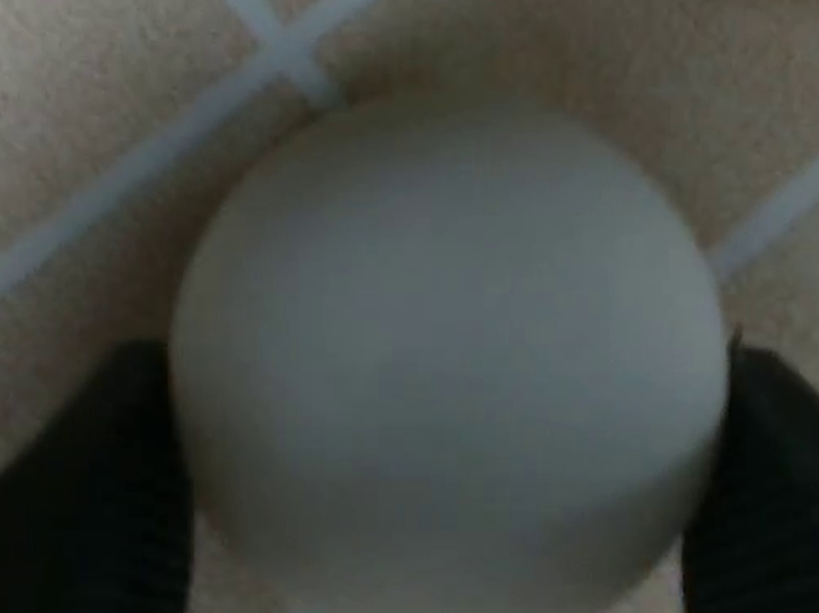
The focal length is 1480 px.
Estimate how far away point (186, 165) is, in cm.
13.6
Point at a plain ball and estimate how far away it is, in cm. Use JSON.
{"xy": [451, 327], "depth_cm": 9.9}
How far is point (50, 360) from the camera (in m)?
0.131
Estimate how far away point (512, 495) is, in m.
0.097
